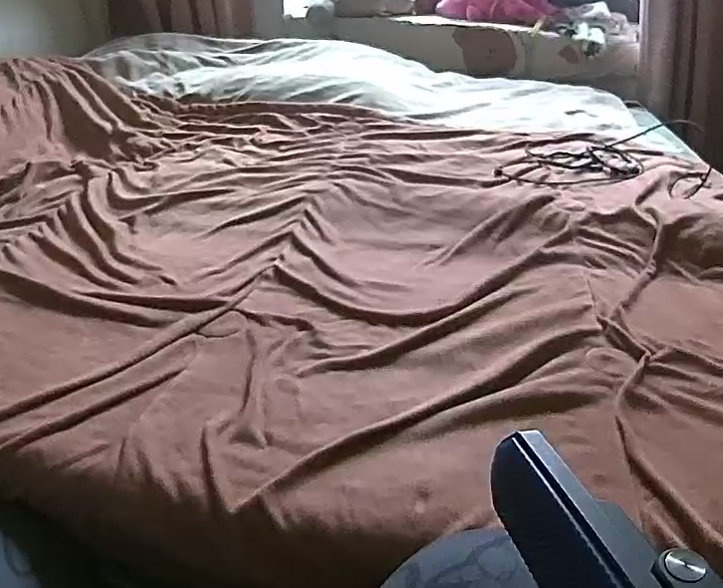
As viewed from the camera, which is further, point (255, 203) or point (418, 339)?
point (255, 203)

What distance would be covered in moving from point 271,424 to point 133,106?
3.125ft

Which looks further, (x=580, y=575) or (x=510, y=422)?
(x=510, y=422)

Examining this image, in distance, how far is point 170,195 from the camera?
82.3 cm

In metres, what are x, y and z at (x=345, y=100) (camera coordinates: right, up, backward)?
(-0.024, 0.376, -1.184)

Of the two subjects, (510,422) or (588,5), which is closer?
(510,422)

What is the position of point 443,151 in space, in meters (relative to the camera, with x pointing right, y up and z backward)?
(0.141, 0.232, -1.019)

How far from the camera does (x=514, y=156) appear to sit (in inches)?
38.94

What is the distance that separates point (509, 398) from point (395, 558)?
0.557ft

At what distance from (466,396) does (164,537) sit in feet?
0.805

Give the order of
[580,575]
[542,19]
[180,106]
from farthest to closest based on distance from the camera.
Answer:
[542,19] → [180,106] → [580,575]

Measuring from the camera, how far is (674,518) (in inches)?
14.56

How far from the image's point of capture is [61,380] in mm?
468

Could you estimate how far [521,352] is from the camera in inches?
20.53

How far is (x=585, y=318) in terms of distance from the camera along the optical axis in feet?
1.911

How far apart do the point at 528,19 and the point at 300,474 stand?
5.577ft

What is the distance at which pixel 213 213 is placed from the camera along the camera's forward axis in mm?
797

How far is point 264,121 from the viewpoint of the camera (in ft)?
3.821

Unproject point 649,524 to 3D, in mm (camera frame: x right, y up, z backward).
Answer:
(198, -151, -365)

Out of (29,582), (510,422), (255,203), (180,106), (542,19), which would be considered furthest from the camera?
(542,19)

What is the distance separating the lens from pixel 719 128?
1601mm

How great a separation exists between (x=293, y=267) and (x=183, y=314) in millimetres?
140

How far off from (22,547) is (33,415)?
0.368 ft
